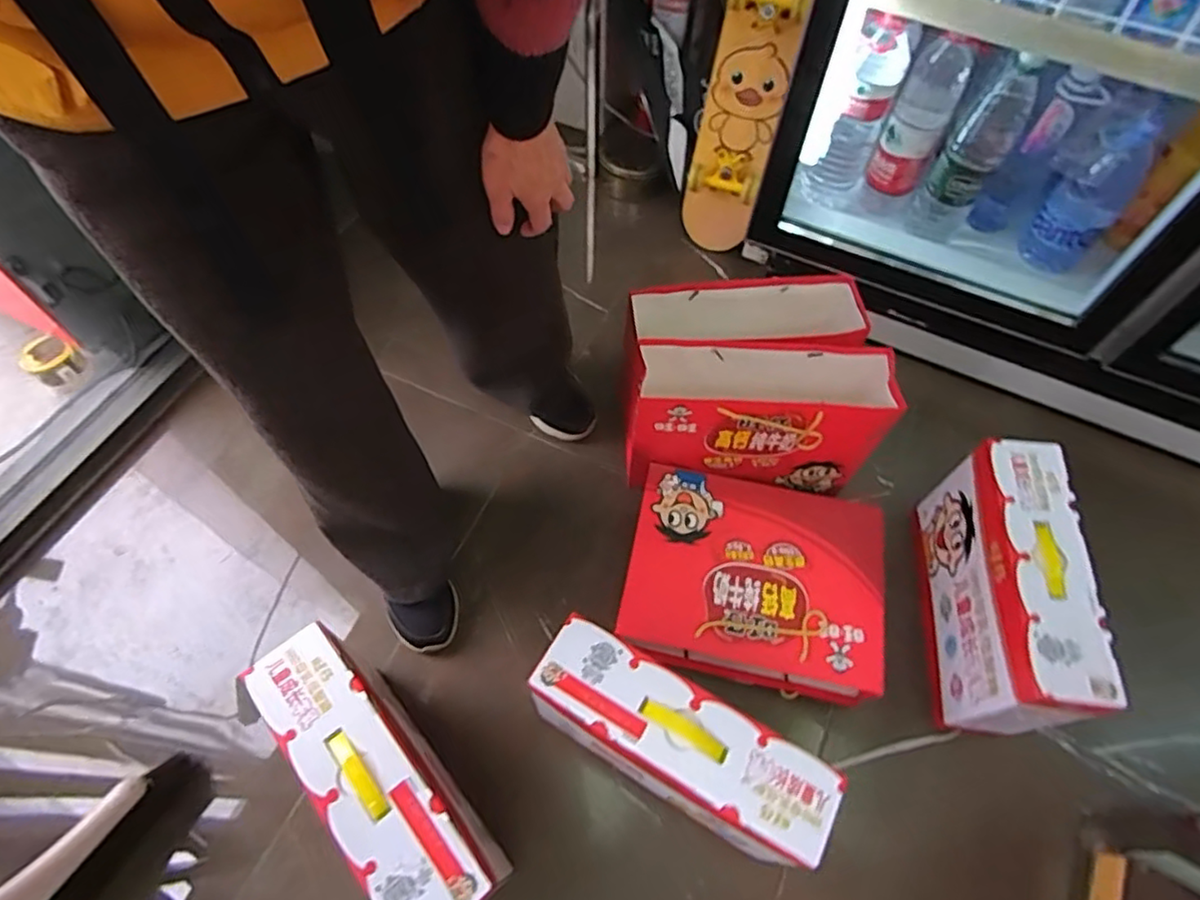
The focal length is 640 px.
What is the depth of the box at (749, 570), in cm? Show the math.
Edges: (629, 558), (884, 610)
Real size ≈ 38.0 cm
Apparent size = √((884 − 629)² + (610 − 558)²) = 260 px
Distance = focal length × real size / apparent size = 640 × 38.0 / 260 = 93.5 cm
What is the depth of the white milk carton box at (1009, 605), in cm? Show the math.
Edges: (986, 438), (1055, 726)
Real size ≈ 40.0 cm
Apparent size = √((1055 − 986)² + (726 − 438)²) = 296 px
Distance = focal length × real size / apparent size = 640 × 40.0 / 296 = 86.5 cm
